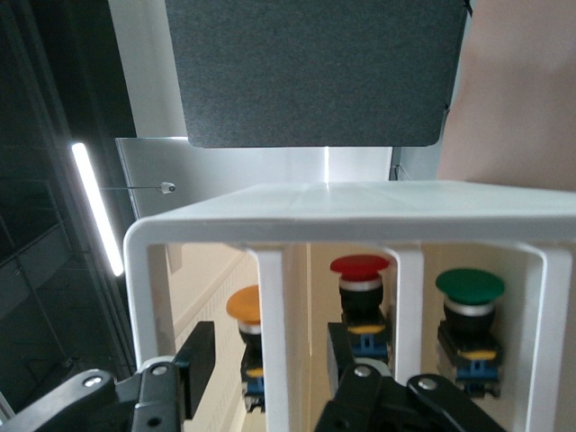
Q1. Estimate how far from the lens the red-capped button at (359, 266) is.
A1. Roughly 0.225 metres

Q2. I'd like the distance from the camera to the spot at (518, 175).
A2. Roughly 0.353 metres

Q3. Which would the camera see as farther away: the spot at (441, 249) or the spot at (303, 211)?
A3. The spot at (441, 249)

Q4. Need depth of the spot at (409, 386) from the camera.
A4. Roughly 0.105 metres

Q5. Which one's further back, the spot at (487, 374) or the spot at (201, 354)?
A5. The spot at (487, 374)

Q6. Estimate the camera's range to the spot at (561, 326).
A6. Roughly 0.165 metres

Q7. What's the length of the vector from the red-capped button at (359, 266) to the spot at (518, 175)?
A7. Roughly 0.240 metres

